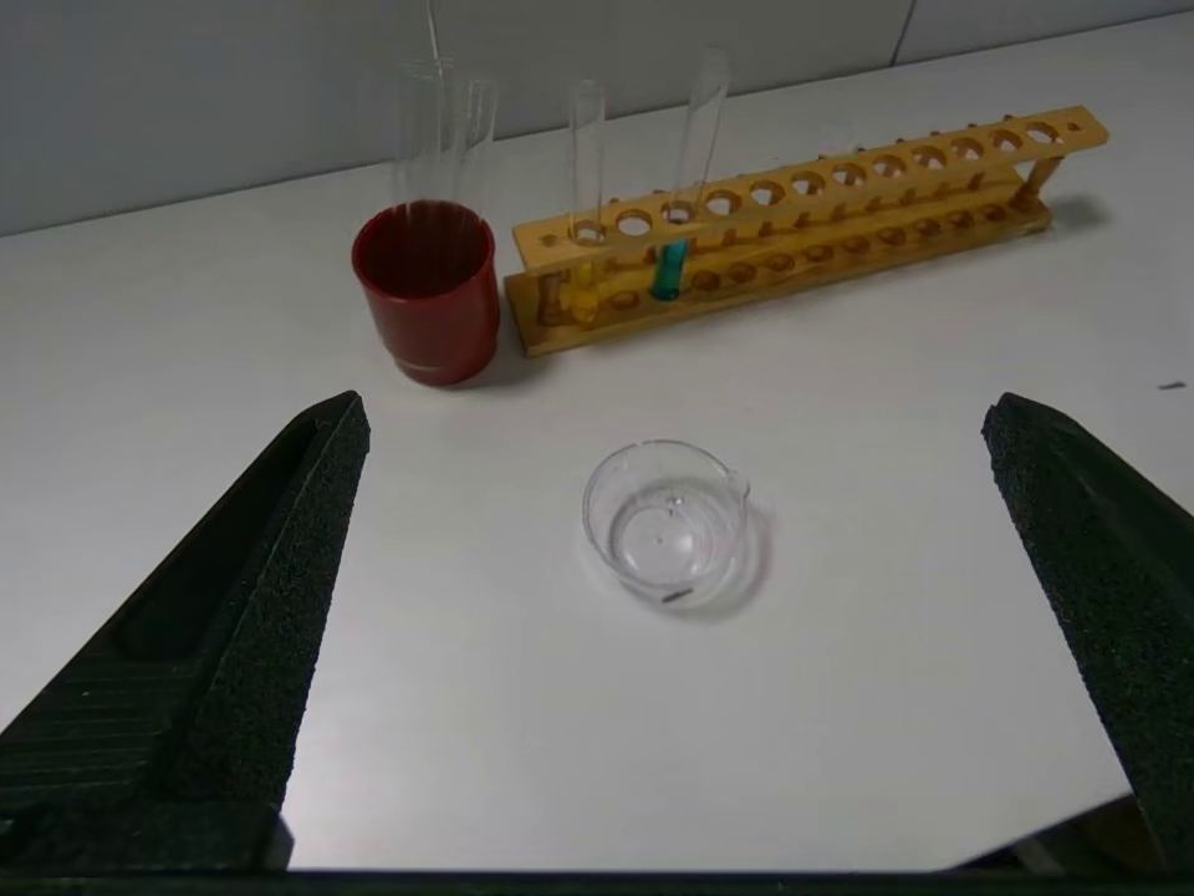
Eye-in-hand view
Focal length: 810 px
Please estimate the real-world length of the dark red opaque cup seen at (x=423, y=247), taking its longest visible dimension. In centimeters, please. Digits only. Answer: 10.7
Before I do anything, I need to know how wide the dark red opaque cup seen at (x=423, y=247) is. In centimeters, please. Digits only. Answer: 7.2
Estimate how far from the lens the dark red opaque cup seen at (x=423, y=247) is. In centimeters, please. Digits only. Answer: 49.0
